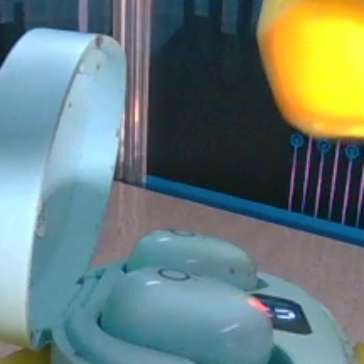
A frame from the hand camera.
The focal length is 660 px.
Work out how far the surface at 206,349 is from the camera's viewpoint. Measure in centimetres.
7.2 centimetres
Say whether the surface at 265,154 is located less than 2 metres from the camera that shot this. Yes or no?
yes
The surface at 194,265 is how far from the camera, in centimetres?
9.4 centimetres
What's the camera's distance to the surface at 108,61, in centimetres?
9.8 centimetres
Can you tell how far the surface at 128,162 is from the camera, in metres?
0.958 metres
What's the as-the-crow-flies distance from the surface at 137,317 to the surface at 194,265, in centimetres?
2.0 centimetres
